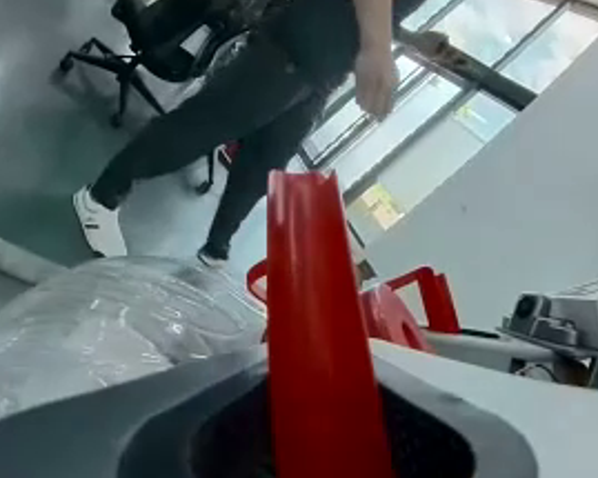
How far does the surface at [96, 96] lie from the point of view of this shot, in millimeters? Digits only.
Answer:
1455
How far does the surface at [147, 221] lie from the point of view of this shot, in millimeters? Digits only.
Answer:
1279
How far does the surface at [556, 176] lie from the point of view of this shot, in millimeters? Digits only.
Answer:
2502
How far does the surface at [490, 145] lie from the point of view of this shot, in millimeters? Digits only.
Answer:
3028
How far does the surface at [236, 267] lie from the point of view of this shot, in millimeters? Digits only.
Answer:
1611
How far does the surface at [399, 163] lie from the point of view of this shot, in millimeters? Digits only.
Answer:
4090
